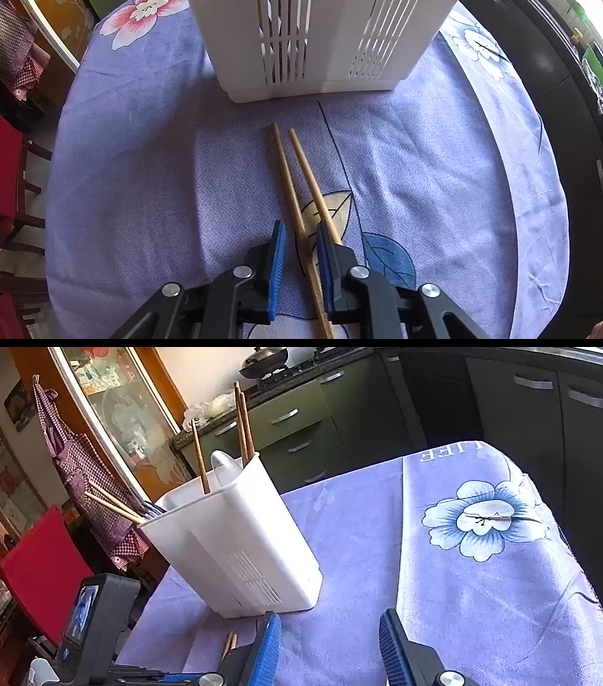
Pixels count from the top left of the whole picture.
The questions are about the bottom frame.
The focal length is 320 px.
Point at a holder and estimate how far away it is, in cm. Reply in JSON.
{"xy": [236, 543], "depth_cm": 27.2}
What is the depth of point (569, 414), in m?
0.492
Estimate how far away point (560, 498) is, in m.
0.673
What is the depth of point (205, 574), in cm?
31.1
